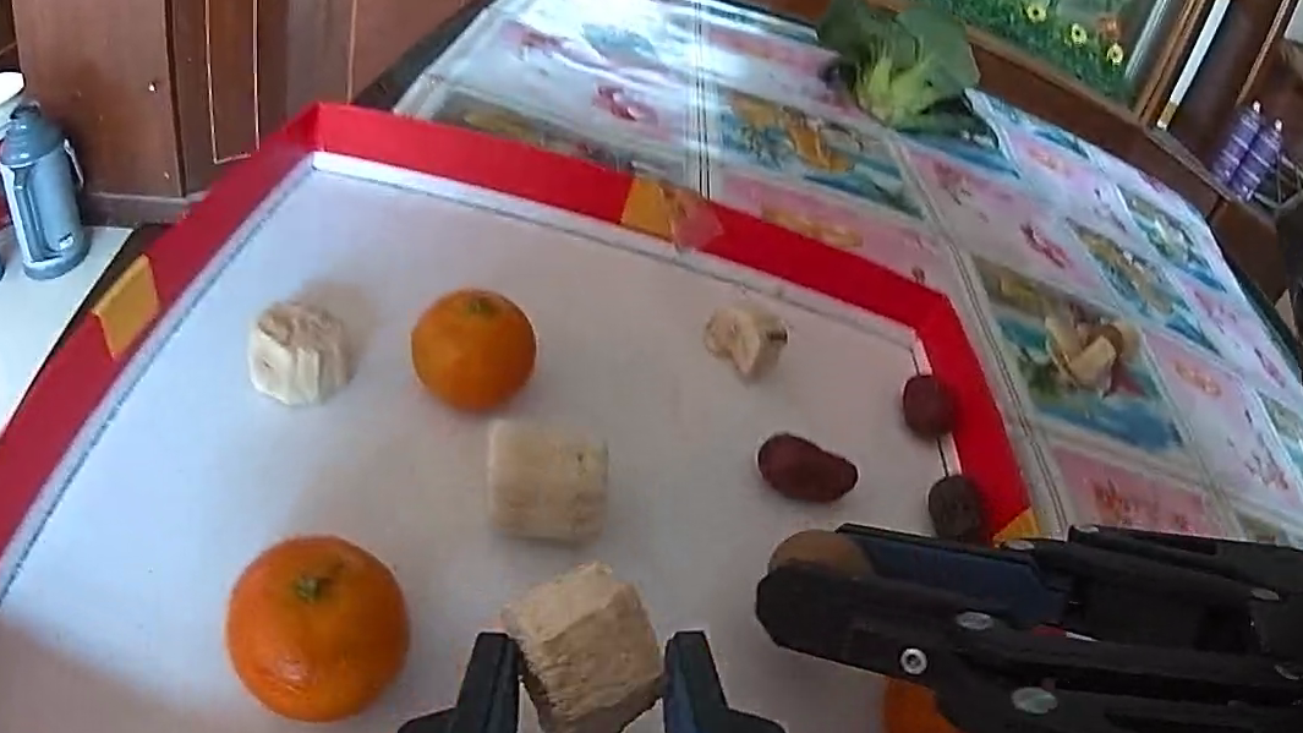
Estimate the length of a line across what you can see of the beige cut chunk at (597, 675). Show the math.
Physical span ≈ 2.6 cm
Opposite edges: (556, 579), (621, 731)
Span in the image = √((621 − 556)² + (731 − 579)²) = 165 px
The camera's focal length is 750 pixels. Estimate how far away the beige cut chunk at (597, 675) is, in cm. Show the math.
Depth = focal length × physical span ÷ span in the image = 750 × 2.6 ÷ 165 = 11.8 cm
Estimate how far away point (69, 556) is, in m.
0.141
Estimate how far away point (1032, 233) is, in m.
0.416
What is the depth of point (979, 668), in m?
0.112
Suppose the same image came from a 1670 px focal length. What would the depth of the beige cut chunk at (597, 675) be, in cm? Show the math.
Depth = focal length × physical span ÷ span in the image = 1670 × 2.6 ÷ 165 = 26.3 cm
